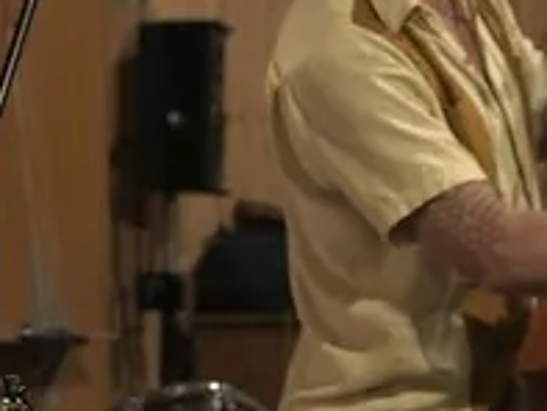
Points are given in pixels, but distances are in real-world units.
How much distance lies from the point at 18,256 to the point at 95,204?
0.30 m

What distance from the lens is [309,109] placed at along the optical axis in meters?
6.74

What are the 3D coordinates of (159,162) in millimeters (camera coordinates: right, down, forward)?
(-222, -84, 11178)

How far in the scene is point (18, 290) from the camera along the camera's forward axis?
409 inches

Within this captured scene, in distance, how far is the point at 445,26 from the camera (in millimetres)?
6859

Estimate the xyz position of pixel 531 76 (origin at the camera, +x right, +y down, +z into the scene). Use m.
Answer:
(0.32, -0.16, 7.18)

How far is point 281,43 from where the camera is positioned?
6.93m

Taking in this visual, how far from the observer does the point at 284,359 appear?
37.5 ft

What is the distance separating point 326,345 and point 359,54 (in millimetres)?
348

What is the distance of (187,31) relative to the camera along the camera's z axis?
11098 mm

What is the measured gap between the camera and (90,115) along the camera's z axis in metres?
10.7

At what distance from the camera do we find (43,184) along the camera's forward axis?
415 inches

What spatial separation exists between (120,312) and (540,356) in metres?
4.50

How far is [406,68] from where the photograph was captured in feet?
21.9

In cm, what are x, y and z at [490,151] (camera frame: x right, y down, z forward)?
(26, -6, 682)

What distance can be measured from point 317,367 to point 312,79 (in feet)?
1.11

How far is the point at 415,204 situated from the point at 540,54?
879mm
